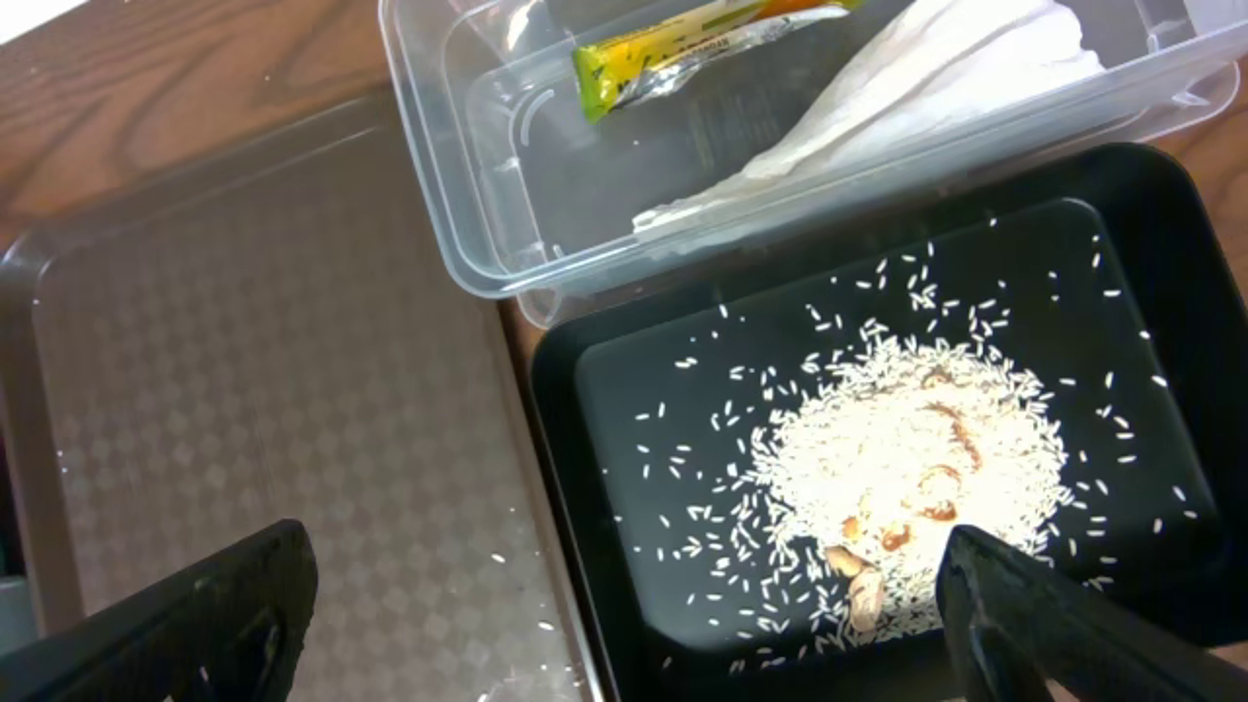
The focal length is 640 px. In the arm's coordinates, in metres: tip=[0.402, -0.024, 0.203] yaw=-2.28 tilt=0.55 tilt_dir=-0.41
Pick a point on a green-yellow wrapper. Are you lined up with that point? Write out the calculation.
Green-yellow wrapper: at (683, 45)
Going straight down, the gripper lands at: (698, 462)
Offset right in the picture: about -0.003 m
Offset up in the picture: about 0.187 m
Picture right, in the arm's axes = (cos(yaw), sin(yaw)) = (cos(-2.28), sin(-2.28)) = (-0.651, -0.759)
Picture up, in the arm's axes = (-sin(yaw), cos(yaw)) = (0.759, -0.651)
Move = offset right * picture right + offset up * picture up = -0.003 * (-0.651, -0.759) + 0.187 * (0.759, -0.651) = (0.144, -0.119) m
Target = tip + move = (0.402, -0.024) + (0.144, -0.119) = (0.546, -0.143) m
Length of the move = sqrt(0.144^2 + (-0.119)^2) = 0.187 m
Lined up (within 0.02 m)? 0.187 >= 0.02, so no
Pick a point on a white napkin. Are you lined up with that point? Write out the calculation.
White napkin: at (917, 88)
Going straight down, the gripper lands at: (698, 462)
Offset right in the picture: about 0.098 m
Offset up in the picture: about 0.166 m
Picture right, in the arm's axes = (cos(yaw), sin(yaw)) = (cos(-2.28), sin(-2.28)) = (-0.651, -0.759)
Picture up, in the arm's axes = (-sin(yaw), cos(yaw)) = (0.759, -0.651)
Move = offset right * picture right + offset up * picture up = 0.098 * (-0.651, -0.759) + 0.166 * (0.759, -0.651) = (0.062, -0.182) m
Target = tip + move = (0.402, -0.024) + (0.062, -0.182) = (0.464, -0.206) m
Length of the move = sqrt(0.062^2 + (-0.182)^2) = 0.192 m
Lined up (within 0.02 m)? 0.192 >= 0.02, so no
